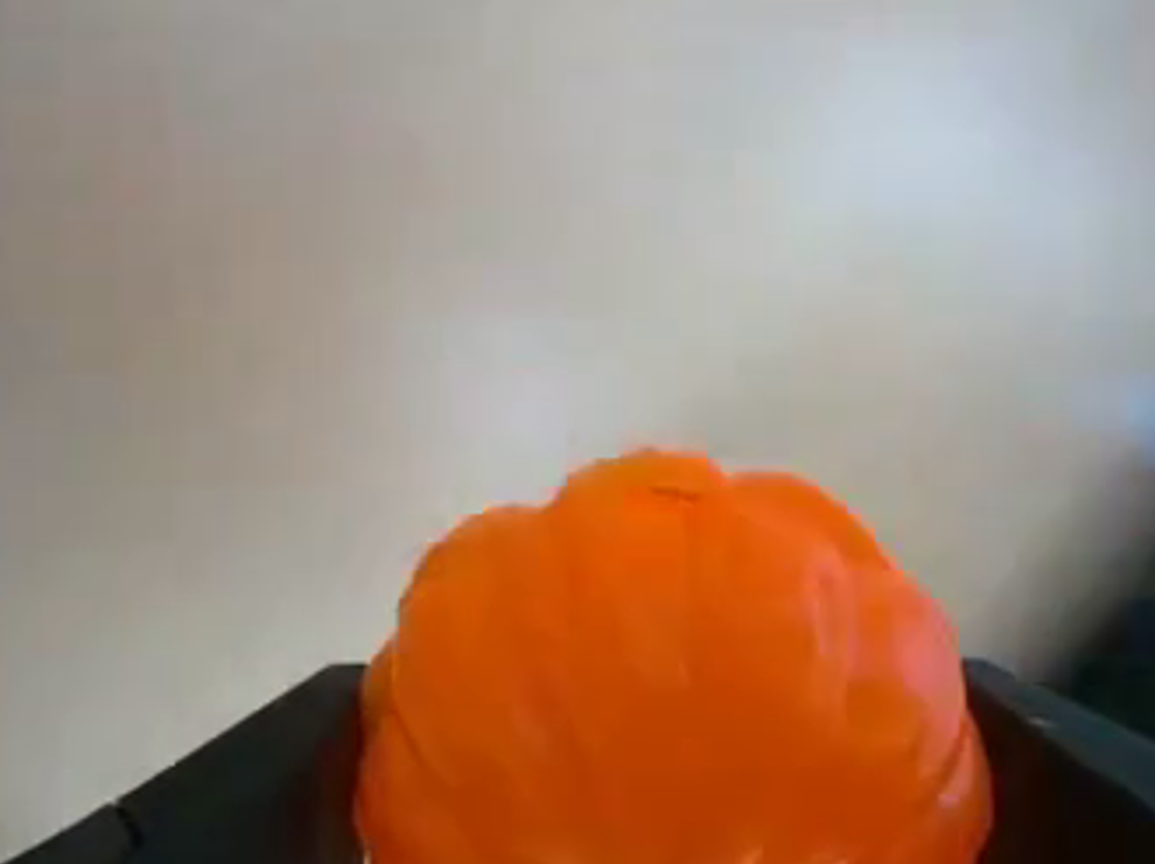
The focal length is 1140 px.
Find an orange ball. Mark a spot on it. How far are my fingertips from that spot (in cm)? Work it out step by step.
Where the fingertips would meet: pixel (626, 709), depth ≈ 11.0 cm
Orange ball: pixel (670, 767), depth ≈ 8.0 cm
Forward = object depth − fingertip depth = 8.0 − 11.0 = -3.0 cm
Right of the fingertips ≈ 0.0 cm
Down from the fingertips ≈ -0.1 cm
Distance = √(forward² + right² + down²) = √((-3.0)² + 0.0² + (-0.1)²) = 3.0 cm
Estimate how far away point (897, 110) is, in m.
0.17
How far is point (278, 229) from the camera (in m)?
0.12
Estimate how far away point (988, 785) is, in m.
0.08
